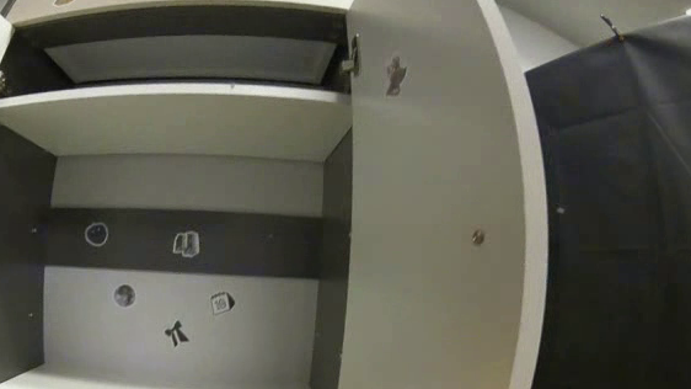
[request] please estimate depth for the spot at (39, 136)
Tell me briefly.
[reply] That's 47.5 cm.
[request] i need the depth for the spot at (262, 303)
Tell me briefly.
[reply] 63.4 cm or so.
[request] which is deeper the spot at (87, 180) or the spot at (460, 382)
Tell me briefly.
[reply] The spot at (87, 180) is further away.
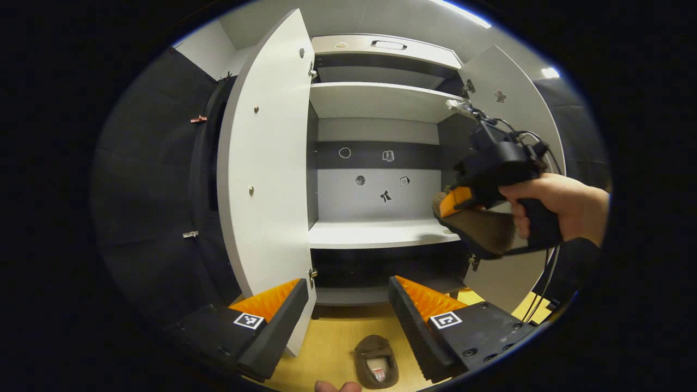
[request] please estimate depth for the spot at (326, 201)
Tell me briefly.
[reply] That's 65.8 cm.
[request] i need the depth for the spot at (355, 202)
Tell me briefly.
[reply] 65.9 cm or so.
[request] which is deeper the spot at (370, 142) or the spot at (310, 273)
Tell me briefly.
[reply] The spot at (370, 142) is further away.
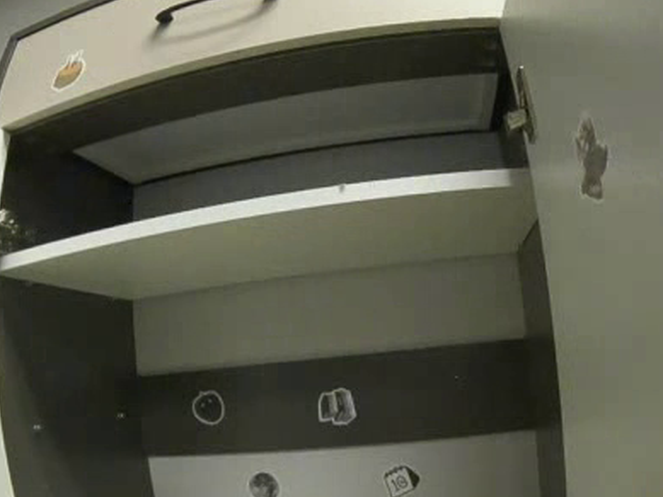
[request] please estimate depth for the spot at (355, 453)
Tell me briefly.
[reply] That's 59.8 cm.
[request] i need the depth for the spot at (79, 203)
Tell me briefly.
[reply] 61.0 cm or so.
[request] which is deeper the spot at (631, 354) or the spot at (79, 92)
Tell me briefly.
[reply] The spot at (79, 92) is further away.
